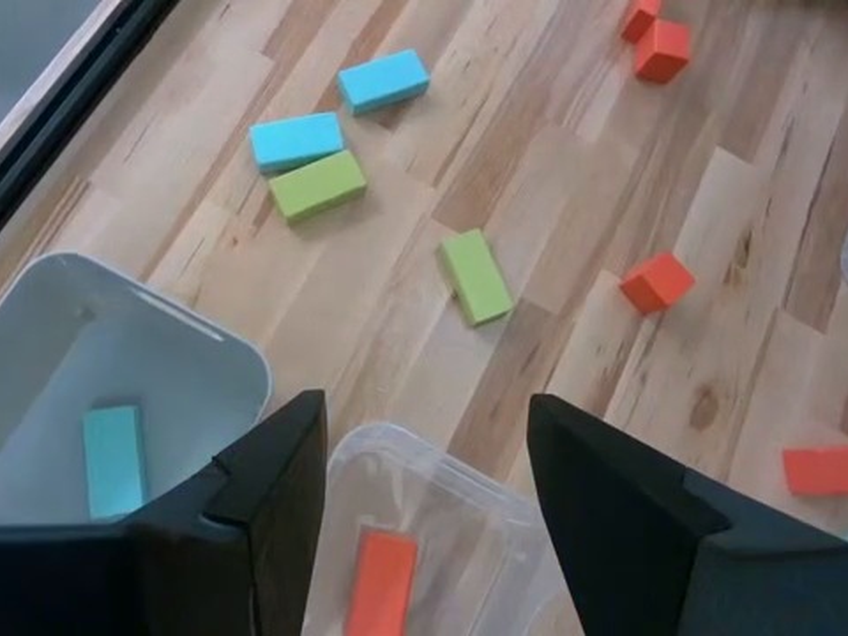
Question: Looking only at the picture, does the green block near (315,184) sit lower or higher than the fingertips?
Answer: Higher

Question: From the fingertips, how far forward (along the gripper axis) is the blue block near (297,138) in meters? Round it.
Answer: Around 0.31 m

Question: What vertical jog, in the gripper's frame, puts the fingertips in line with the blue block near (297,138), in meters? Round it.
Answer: Up: 0.04 m

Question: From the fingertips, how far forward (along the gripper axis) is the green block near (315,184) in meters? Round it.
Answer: Around 0.30 m

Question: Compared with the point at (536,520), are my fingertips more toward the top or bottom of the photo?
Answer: Top

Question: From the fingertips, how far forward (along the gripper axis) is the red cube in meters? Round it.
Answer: Around 0.28 m

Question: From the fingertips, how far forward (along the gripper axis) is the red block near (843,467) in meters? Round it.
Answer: Around 0.23 m

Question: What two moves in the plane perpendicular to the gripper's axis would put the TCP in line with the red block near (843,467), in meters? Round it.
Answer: Right: 0.29 m, down: 0.16 m

